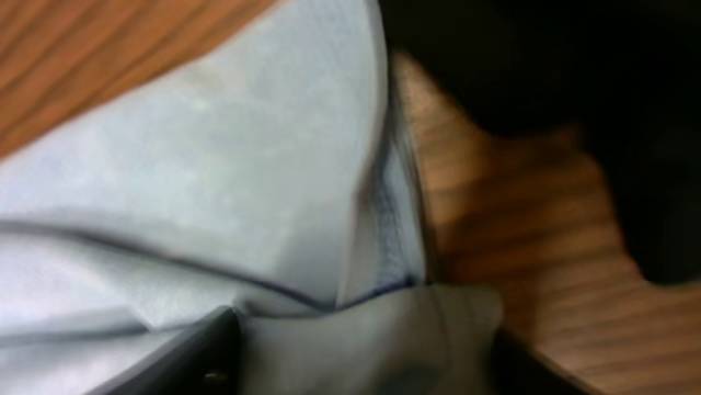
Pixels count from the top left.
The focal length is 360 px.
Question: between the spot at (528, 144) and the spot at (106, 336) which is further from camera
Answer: The spot at (106, 336)

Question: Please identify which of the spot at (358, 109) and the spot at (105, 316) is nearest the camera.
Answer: The spot at (358, 109)

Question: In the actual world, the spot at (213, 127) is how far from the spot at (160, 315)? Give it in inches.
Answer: 2.4 inches

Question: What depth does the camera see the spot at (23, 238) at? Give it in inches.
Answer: 4.8 inches

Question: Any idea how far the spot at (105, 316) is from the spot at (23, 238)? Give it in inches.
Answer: 1.6 inches

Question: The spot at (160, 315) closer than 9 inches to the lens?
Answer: Yes

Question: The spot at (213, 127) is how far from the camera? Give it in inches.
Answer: 4.0 inches

